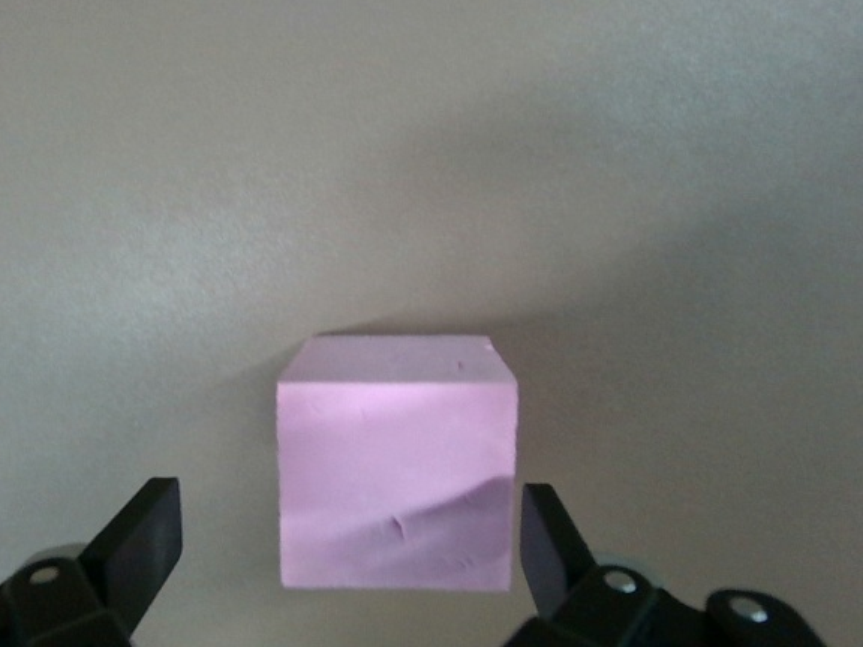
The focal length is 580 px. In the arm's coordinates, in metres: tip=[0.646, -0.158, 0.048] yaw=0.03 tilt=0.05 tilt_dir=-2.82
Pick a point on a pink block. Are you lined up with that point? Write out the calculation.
Pink block: at (399, 463)
Spot straight below the gripper: (351, 513)
Gap right in the picture ≈ 0.015 m
Gap up in the picture ≈ 0.019 m
Picture right, in the arm's axes = (cos(yaw), sin(yaw)) = (cos(0.03), sin(0.03)) = (1.000, 0.030)
Picture up, in the arm's axes = (-sin(yaw), cos(yaw)) = (-0.030, 1.000)
Move = gap right × picture right + gap up × picture up = 0.015 × (1.000, 0.030) + 0.019 × (-0.030, 1.000) = (0.014, 0.019) m
Goal = tip + move = (0.646, -0.158) + (0.014, 0.019) = (0.660, -0.139) m
Length of the move = √(0.014² + 0.019²) = 0.024 m
Lined up (within 0.02 m)? 0.024 ≥ 0.02, so no
